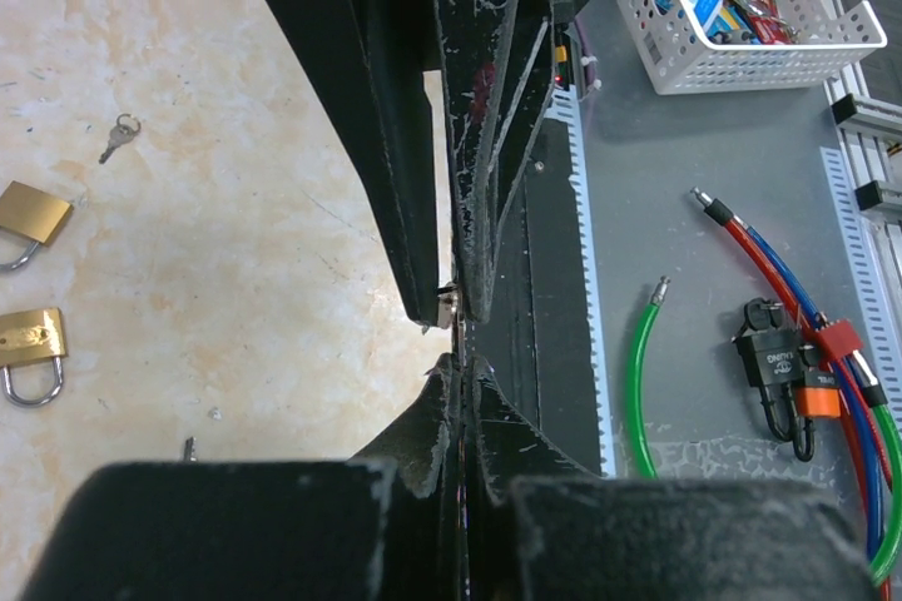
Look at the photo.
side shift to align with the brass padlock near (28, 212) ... Left 0.278 m.
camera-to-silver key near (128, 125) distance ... 0.390 m.
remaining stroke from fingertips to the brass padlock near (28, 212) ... 0.181 m.
